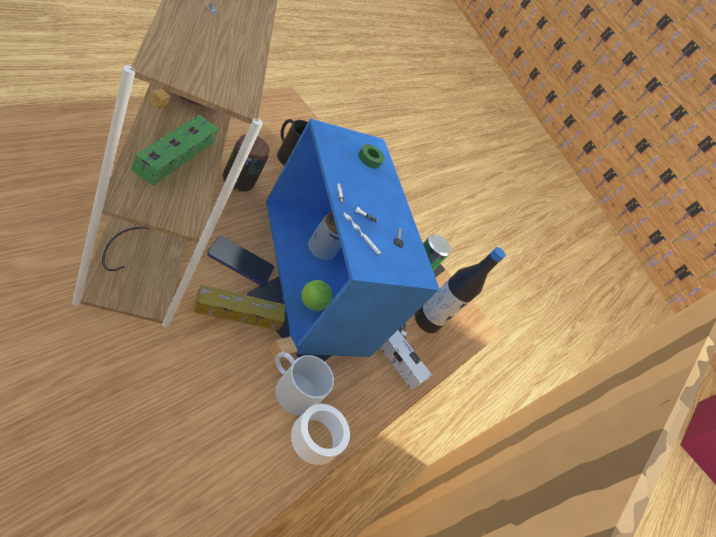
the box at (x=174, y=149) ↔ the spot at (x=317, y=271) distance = 0.51 meters
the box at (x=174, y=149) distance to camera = 0.92 meters
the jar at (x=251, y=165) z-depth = 1.31 meters
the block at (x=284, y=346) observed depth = 1.11 meters
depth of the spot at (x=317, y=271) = 1.33 meters
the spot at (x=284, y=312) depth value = 1.16 meters
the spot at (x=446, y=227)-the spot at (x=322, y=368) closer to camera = The spot at (x=322, y=368)
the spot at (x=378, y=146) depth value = 1.28 meters
